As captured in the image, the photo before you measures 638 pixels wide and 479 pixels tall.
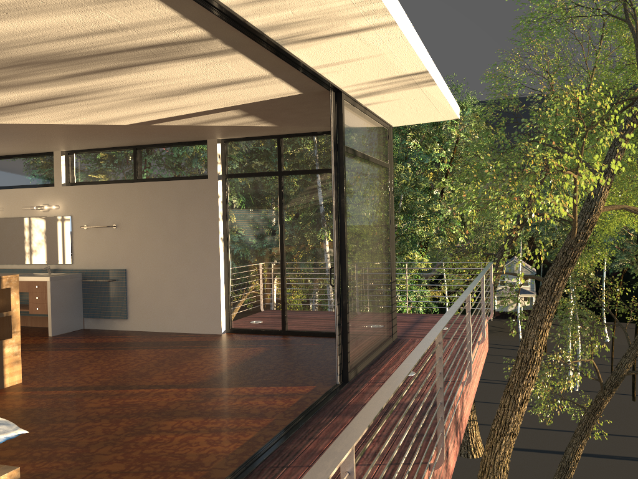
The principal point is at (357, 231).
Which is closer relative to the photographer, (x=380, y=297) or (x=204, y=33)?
(x=204, y=33)

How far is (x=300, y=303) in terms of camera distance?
22.2ft

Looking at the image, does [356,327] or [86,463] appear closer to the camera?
[86,463]

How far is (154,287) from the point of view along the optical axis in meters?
7.27

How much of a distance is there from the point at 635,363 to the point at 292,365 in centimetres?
3402

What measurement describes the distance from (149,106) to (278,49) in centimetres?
133

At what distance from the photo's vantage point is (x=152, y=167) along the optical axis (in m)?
7.34

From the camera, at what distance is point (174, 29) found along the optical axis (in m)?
3.02

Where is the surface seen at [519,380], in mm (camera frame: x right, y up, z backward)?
(2453, -2267, -8357)

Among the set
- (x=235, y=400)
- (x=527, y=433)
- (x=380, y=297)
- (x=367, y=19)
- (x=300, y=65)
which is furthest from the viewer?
(x=527, y=433)

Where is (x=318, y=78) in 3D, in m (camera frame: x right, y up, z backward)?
(-0.30, 1.18, -4.24)

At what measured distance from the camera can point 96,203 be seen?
24.7ft

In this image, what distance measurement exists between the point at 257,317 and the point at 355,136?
118 inches

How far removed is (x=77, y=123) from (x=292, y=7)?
7.65 feet

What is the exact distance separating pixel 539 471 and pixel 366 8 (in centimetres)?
2614

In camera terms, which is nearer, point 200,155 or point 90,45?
point 90,45

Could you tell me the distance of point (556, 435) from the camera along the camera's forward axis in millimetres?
29898

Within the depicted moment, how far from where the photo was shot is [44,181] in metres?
7.87

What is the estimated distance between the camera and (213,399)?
434cm

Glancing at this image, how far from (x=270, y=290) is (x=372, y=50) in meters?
3.79

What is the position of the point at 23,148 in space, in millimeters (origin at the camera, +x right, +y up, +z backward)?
(-4094, 1019, -6761)

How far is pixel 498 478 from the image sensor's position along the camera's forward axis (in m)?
8.22

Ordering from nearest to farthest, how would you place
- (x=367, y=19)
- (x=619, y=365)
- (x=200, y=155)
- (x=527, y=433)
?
(x=367, y=19) → (x=200, y=155) → (x=619, y=365) → (x=527, y=433)
